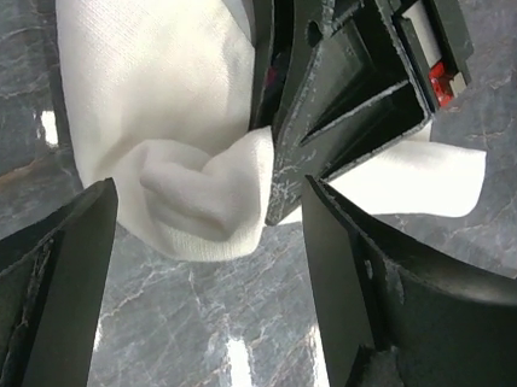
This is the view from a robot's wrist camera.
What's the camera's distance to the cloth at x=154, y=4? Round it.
18 centimetres

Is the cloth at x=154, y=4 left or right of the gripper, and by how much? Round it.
Left 2 centimetres

